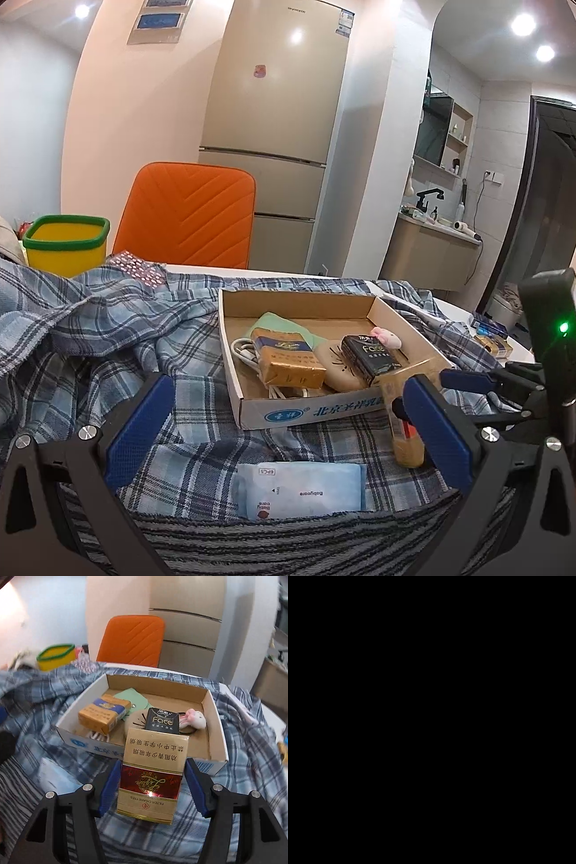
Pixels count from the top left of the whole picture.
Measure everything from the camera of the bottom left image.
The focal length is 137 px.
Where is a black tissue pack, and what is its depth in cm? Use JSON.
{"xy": [162, 721], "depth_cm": 18.9}
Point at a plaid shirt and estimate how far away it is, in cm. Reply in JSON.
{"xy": [247, 731], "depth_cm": 21.9}
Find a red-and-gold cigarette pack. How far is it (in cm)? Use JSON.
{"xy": [153, 775], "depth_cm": 11.1}
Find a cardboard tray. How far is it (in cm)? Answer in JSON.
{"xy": [217, 718], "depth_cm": 20.8}
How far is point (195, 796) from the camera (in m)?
0.08
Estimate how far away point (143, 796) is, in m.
0.11
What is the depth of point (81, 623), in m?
2.14
